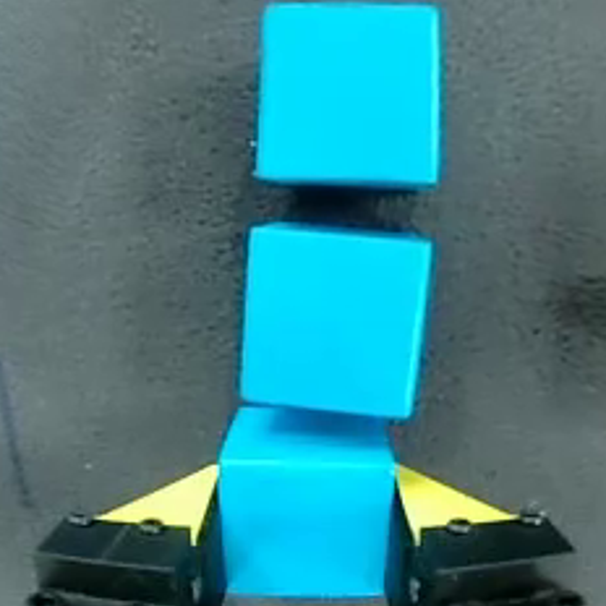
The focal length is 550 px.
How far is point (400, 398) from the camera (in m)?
0.09
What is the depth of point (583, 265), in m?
0.11
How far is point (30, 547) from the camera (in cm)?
13.8
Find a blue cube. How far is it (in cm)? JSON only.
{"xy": [351, 71], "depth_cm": 8.4}
